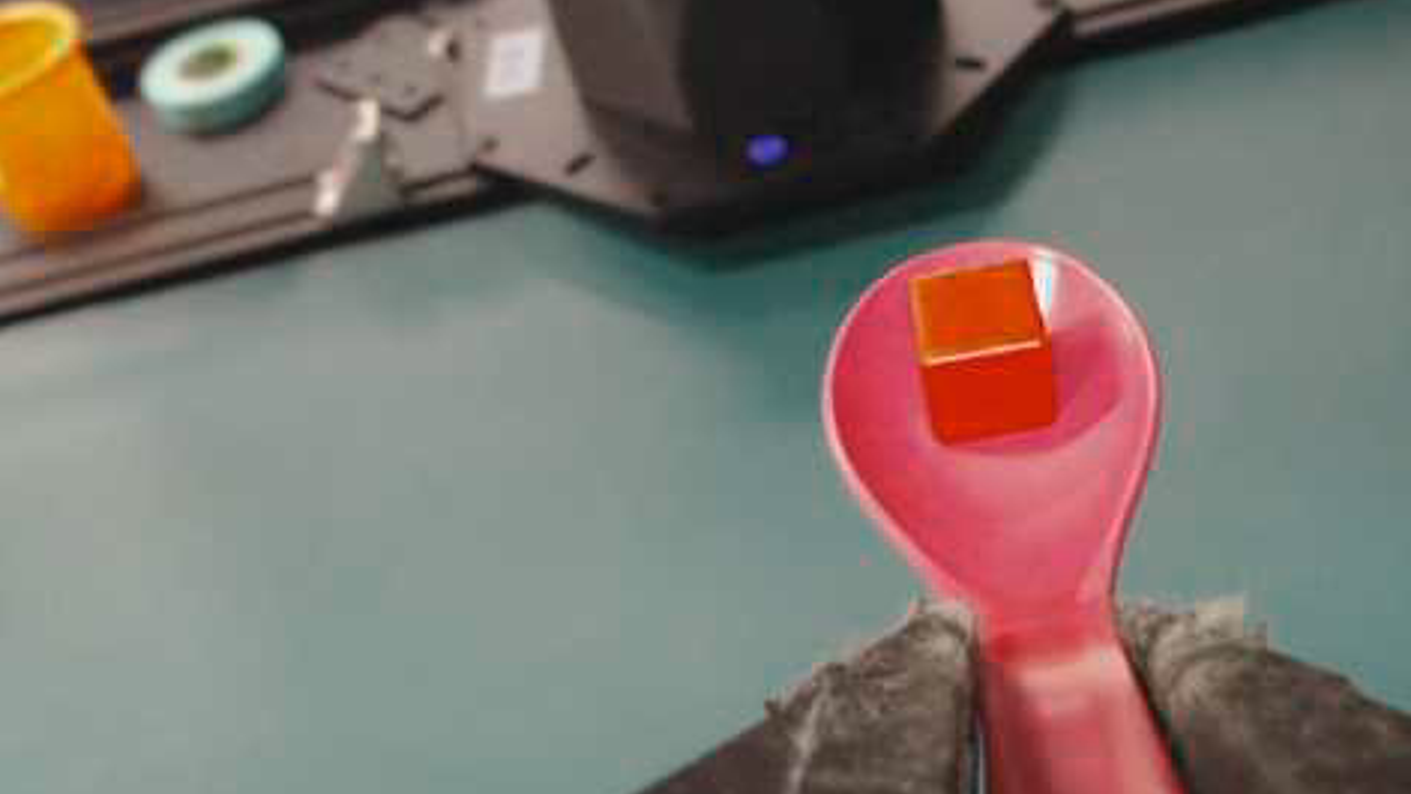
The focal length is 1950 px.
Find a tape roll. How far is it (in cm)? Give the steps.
Location: (208, 73)
Opposite edges: (142, 97), (284, 62)
Apparent span = √((284 − 142)² + (97 − 62)²) = 146 px
Real span ≈ 5.2 cm
Distance = focal length × real span / apparent span = 1950 × 5.2 / 146 = 69.5 cm
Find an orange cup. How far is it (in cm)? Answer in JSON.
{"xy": [31, 115], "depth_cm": 63.9}
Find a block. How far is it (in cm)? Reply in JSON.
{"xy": [984, 346], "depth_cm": 17.9}
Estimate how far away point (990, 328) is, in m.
0.180
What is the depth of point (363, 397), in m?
0.568
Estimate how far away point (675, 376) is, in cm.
55.0
